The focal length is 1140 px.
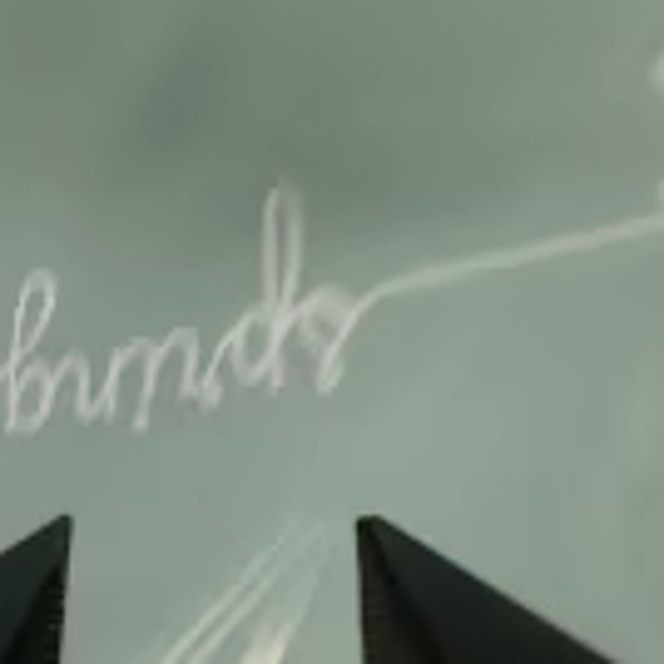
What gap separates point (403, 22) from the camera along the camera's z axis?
21.6cm

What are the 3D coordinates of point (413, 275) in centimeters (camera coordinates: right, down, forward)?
(1.6, -1.1, 22.9)

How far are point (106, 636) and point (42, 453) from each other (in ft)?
0.170

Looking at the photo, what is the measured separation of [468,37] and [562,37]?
0.017m

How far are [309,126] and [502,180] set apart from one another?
4.0 centimetres

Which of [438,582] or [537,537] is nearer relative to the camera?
[438,582]

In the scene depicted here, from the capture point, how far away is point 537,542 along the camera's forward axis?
23.8 cm

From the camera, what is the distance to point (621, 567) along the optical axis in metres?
0.234

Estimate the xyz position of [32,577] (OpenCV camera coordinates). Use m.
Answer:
(-0.043, 0.036, 0.161)

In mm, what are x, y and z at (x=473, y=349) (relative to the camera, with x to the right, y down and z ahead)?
(28, 3, 230)

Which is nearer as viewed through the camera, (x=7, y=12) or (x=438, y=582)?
(x=438, y=582)

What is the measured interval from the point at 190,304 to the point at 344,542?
0.207ft

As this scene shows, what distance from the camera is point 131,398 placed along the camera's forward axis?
0.855ft

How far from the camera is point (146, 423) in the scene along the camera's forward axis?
0.859ft

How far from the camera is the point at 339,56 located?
0.222 meters

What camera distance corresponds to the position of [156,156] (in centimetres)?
24.1

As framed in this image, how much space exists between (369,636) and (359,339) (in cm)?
6.9

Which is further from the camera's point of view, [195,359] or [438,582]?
[195,359]

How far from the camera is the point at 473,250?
0.735 ft

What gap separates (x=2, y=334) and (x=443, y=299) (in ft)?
0.358

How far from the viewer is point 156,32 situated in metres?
0.234
